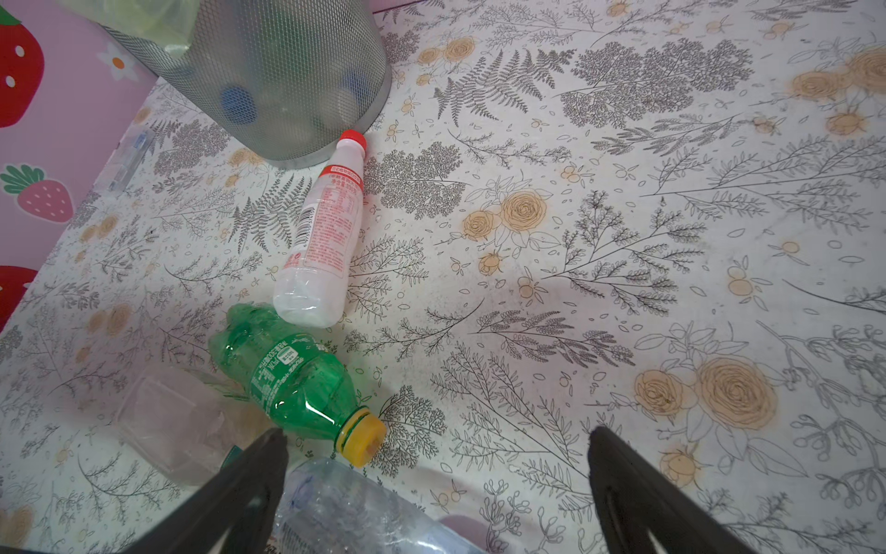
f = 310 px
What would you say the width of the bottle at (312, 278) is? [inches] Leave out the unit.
2.0
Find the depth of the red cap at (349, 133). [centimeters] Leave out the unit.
34.3
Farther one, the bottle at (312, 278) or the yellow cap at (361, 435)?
bottle
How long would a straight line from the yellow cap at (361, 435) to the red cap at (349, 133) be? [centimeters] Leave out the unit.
28.3
